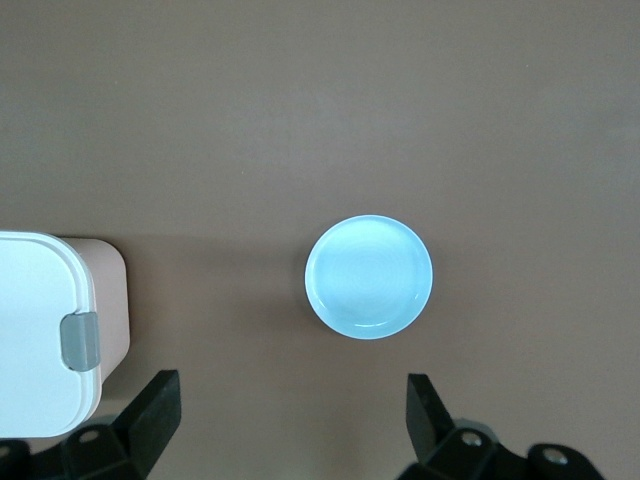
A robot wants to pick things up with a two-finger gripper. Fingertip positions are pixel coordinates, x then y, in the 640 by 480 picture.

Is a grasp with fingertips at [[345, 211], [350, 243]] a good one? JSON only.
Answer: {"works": true}

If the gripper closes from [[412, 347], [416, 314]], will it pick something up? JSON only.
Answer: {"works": false, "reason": "finger_hits_object"}

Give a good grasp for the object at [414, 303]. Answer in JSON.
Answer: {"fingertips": [[381, 242], [390, 211]]}

